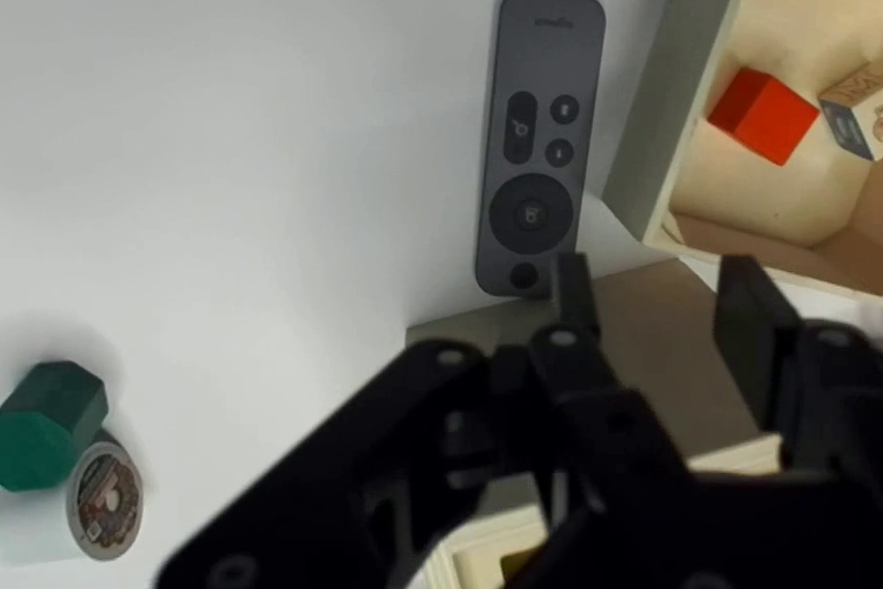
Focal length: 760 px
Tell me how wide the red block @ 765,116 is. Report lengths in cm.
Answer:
3.9
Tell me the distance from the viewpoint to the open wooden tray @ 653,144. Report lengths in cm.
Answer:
31.6
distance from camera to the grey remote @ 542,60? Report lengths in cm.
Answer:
33.1
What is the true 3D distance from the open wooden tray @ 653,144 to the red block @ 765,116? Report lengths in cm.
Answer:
5.3
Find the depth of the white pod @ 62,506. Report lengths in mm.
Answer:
310
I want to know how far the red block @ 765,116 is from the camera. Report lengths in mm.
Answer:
327
